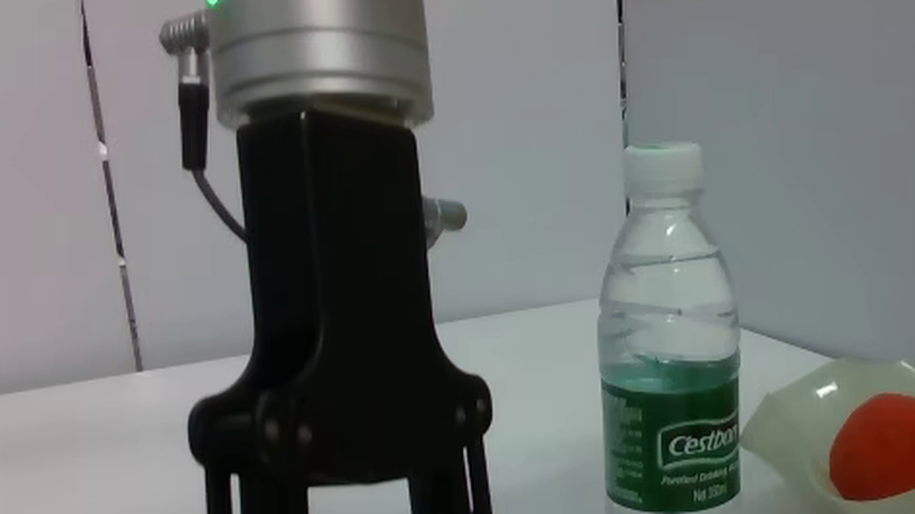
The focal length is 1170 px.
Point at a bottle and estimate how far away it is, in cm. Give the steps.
Position in the image: (667, 324)
Opposite edges: (599, 356), (739, 356)
Span in the image = 739 - 599 = 140 px
Real span ≈ 5.8 cm
Distance = focal length * real span / span in the image = 1170 * 5.8 / 140 = 48.5 cm
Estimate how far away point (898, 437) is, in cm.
48.7
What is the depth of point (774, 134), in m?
0.831
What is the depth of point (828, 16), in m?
0.760
